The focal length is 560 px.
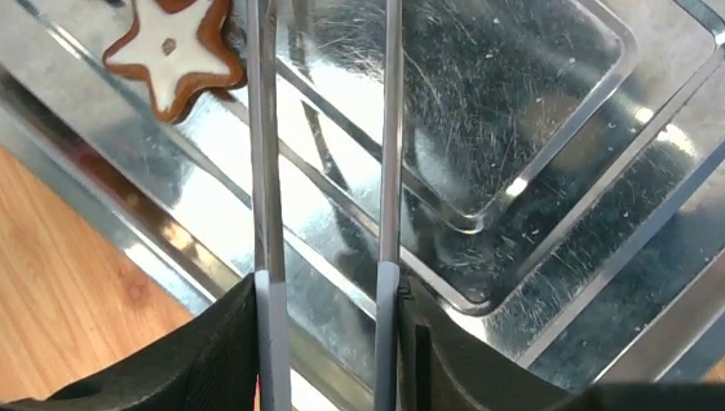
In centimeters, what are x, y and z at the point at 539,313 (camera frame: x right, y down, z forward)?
(6.3, 3.8, 19.7)

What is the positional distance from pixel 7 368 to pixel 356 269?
0.475 feet

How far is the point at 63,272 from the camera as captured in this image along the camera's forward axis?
0.692 feet

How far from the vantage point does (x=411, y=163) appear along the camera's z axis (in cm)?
19.9

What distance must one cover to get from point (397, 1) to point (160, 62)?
0.084 metres

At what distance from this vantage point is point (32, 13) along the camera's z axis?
20.6 centimetres

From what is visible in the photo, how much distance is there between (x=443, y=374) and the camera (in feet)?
0.267

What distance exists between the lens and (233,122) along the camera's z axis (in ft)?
0.665

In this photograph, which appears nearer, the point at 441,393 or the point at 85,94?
the point at 441,393

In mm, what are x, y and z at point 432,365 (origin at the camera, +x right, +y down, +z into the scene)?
(11, 25, 87)

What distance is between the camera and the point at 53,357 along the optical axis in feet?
0.698

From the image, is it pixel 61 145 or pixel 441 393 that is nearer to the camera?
pixel 441 393

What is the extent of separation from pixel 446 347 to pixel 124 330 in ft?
0.521

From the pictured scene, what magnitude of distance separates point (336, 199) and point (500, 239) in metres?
0.060

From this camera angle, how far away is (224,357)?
0.313ft

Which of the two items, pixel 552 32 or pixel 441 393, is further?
pixel 552 32

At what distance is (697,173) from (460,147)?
0.265ft

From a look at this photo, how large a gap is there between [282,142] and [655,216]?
5.26 inches

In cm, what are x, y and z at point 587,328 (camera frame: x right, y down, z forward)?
(7.9, 4.4, 19.6)

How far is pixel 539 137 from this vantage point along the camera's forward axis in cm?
19.5

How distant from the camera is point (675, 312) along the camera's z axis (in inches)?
7.56
